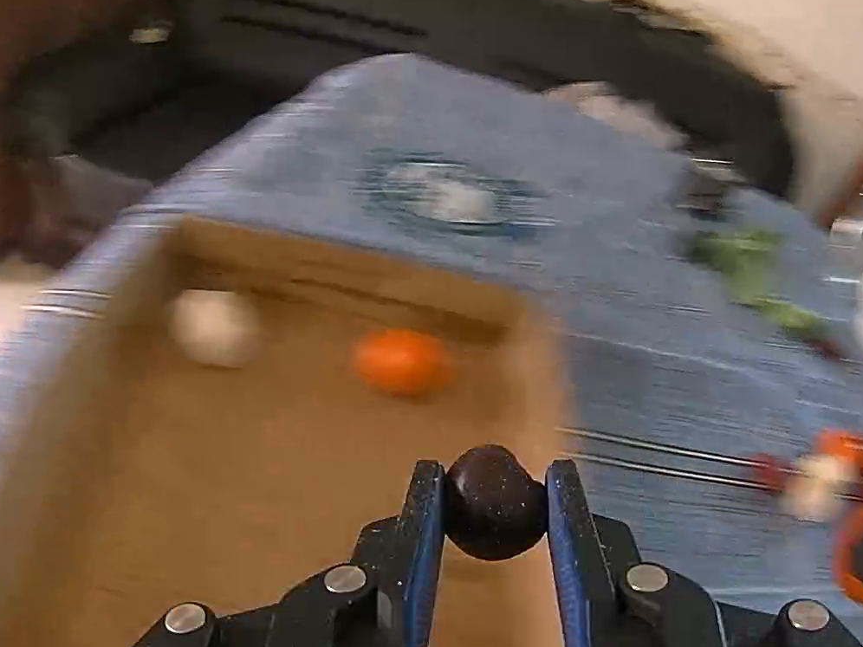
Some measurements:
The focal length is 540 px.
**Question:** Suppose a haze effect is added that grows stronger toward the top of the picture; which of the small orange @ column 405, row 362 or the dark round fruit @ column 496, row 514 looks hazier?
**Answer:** the small orange

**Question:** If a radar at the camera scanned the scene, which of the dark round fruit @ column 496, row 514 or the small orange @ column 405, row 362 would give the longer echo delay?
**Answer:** the small orange

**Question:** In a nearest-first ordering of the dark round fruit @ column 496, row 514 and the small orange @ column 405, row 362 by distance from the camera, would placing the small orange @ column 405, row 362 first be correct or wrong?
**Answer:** wrong

